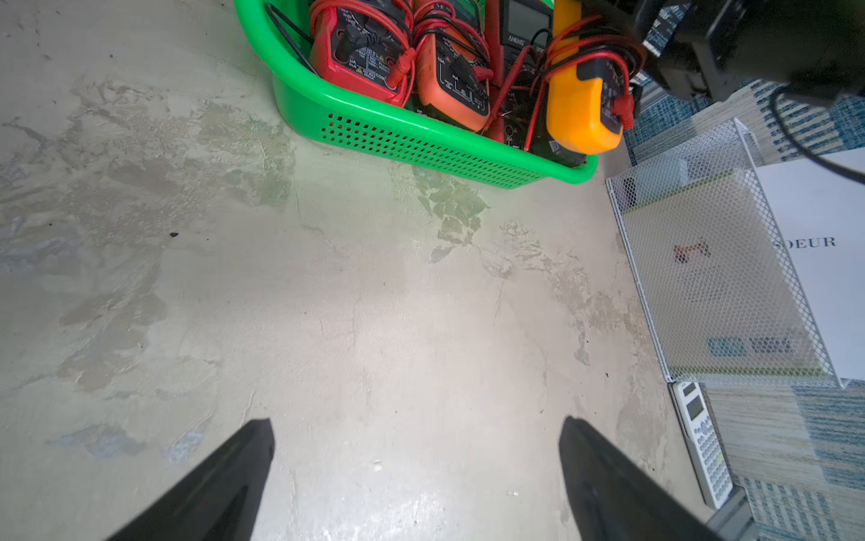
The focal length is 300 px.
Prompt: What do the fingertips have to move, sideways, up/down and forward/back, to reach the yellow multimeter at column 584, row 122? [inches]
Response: right: 4.1 inches, up: 3.0 inches, forward: 5.6 inches

